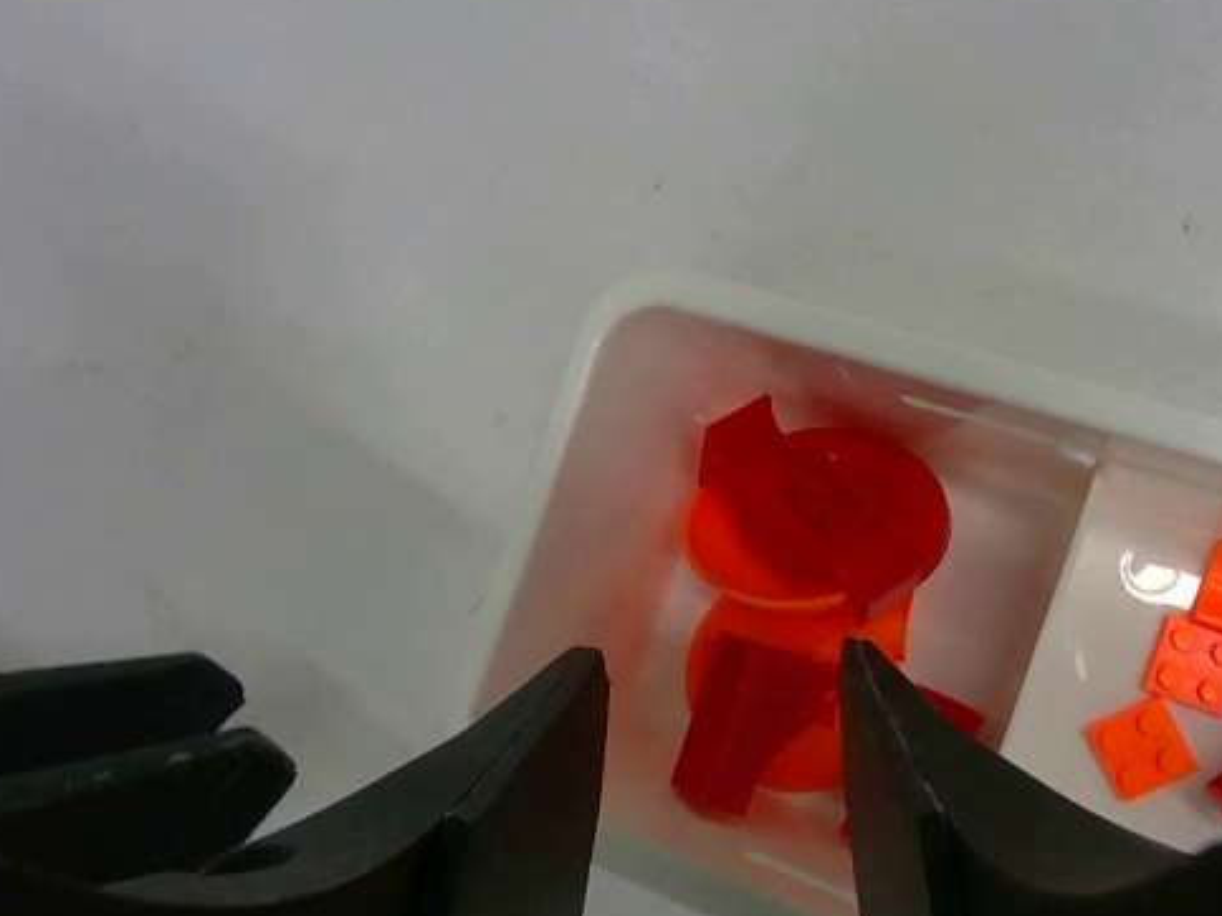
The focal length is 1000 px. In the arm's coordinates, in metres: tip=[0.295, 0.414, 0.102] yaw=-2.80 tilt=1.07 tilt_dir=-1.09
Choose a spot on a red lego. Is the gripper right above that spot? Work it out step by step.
Red lego: at (765, 694)
Spot straight below the gripper: (782, 675)
Gap right in the picture: about -0.003 m
Gap up in the picture: about -0.003 m
Picture right, in the arm's axes = (cos(yaw), sin(yaw)) = (cos(-2.80), sin(-2.80)) = (-0.942, -0.335)
Picture up, in the arm's axes = (-sin(yaw), cos(yaw)) = (0.335, -0.942)
Move = gap right * picture right + gap up * picture up = -0.003 * (-0.942, -0.335) + (-0.003) * (0.335, -0.942) = (0.002, 0.004) m
Goal = tip + move = (0.295, 0.414) + (0.002, 0.004) = (0.297, 0.418) m
Distance to move = sqrt(0.002^2 + 0.004^2) = 0.004 m
Lined up (within 0.02 m)? 0.004 < 0.02, so yes
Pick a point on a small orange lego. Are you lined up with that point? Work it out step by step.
Small orange lego: at (1142, 750)
Spot straight below the gripper: (782, 675)
Gap right in the picture: about 0.067 m
Gap up in the picture: about -0.015 m
Picture right, in the arm's axes = (cos(yaw), sin(yaw)) = (cos(-2.80), sin(-2.80)) = (-0.942, -0.335)
Picture up, in the arm's axes = (-sin(yaw), cos(yaw)) = (0.335, -0.942)
Move = gap right * picture right + gap up * picture up = 0.067 * (-0.942, -0.335) + (-0.015) * (0.335, -0.942) = (-0.068, -0.008) m
Goal = tip + move = (0.295, 0.414) + (-0.068, -0.008) = (0.227, 0.406) m
Distance to move = sqrt((-0.068)^2 + (-0.008)^2) = 0.068 m
Lined up (within 0.02 m)? 0.068 >= 0.02, so no
